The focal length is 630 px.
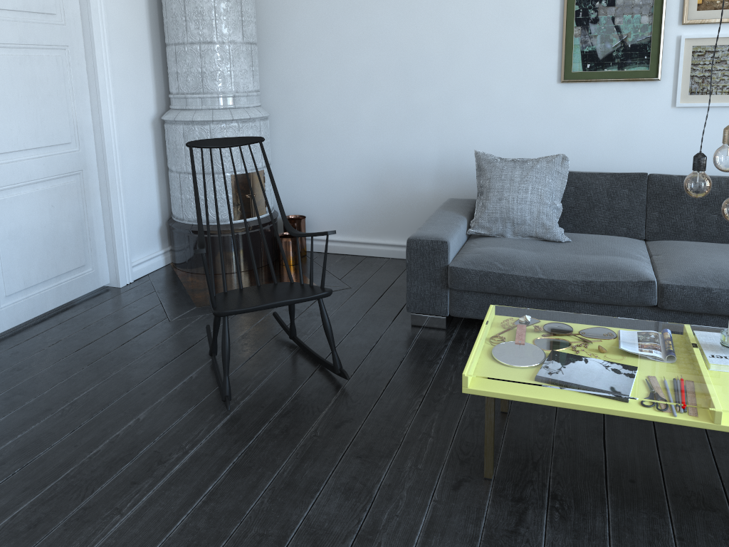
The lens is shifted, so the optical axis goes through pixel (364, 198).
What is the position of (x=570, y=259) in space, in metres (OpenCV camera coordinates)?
(1.02, 0.30, 3.10)

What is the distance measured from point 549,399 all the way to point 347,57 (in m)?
2.98

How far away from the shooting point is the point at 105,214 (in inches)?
153

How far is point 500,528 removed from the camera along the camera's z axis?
1.83 meters

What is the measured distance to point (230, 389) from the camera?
2510 millimetres

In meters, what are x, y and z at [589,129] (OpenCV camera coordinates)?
(1.39, -0.43, 3.88)

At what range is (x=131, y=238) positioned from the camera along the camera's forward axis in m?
4.09

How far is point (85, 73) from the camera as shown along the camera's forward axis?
146 inches

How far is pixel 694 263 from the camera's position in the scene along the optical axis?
9.69 feet

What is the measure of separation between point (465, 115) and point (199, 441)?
104 inches

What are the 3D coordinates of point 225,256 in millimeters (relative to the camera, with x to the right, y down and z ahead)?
(-926, 381, 4170)

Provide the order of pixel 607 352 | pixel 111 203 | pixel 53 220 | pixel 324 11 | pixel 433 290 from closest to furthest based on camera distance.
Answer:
pixel 433 290, pixel 53 220, pixel 111 203, pixel 324 11, pixel 607 352

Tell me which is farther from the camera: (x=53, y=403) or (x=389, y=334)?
(x=389, y=334)

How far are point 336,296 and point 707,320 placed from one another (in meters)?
1.94

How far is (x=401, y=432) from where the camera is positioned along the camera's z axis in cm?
233

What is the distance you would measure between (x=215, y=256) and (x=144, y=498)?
2.26 m

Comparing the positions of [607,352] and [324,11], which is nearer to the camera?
[324,11]

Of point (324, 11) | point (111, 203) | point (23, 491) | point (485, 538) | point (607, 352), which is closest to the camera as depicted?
point (485, 538)

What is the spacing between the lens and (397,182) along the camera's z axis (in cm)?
436

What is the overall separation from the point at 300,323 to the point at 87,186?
1.58 metres

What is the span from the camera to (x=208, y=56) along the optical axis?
3.98 meters

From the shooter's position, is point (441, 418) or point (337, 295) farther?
point (337, 295)

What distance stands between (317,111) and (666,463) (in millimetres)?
3092
